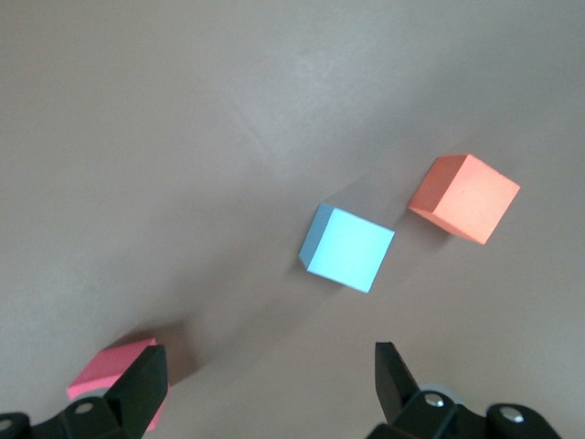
Which way, right or left in the camera's view, would the red block @ x=111, y=363 move if kicked on the side turned toward the light blue block @ x=344, y=249?

left

Which way, left or right in the camera view, would the red block @ x=111, y=363 need to slide to close the horizontal gap with the orange cube @ x=463, y=196?

right

Would lifting the orange cube @ x=463, y=196 straight up in the picture leave it on the left side of the image?

no

